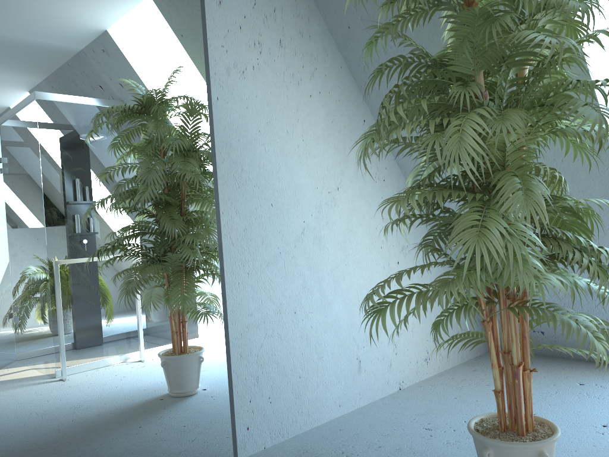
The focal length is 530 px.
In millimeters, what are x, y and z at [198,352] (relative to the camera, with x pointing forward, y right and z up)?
(2148, -430, -505)

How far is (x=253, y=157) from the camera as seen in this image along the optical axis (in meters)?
2.37

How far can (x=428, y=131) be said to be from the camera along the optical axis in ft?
5.00

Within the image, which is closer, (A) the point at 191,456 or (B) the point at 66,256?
(B) the point at 66,256

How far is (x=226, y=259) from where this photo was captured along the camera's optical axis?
7.37ft

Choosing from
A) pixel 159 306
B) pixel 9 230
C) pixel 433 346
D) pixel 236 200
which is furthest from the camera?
pixel 433 346

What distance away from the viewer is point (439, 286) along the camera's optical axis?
57.9 inches

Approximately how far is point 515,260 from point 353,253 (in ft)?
4.89

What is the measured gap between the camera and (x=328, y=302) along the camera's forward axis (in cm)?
265

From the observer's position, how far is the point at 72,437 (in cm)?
180

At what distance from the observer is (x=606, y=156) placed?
2.38 meters

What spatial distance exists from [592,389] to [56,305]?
2.63 metres

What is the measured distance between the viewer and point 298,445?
2.34 m

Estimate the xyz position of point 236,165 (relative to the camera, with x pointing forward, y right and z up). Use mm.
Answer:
(2307, -295, 274)

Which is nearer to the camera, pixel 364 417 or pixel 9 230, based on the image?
pixel 9 230

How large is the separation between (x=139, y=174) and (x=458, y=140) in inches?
48.3

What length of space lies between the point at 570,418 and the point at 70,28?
2644 millimetres

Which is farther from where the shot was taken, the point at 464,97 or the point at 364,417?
the point at 364,417

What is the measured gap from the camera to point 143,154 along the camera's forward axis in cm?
203

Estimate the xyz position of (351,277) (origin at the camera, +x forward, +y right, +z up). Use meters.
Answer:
(2.78, 0.25, -0.26)

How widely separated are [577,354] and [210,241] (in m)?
2.50

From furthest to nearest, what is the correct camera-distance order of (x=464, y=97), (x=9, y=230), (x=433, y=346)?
(x=433, y=346) > (x=9, y=230) > (x=464, y=97)

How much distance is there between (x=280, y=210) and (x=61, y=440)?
1.27 m
